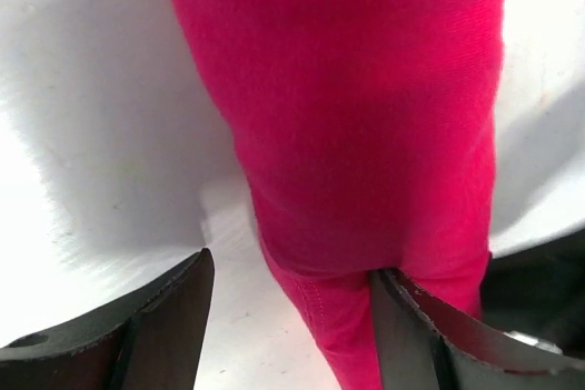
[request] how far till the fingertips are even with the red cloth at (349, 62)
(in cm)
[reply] 1.6
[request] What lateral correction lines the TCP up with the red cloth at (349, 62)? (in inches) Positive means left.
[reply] -0.6
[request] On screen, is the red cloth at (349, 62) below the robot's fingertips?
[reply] no
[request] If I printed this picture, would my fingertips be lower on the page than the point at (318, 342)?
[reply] no
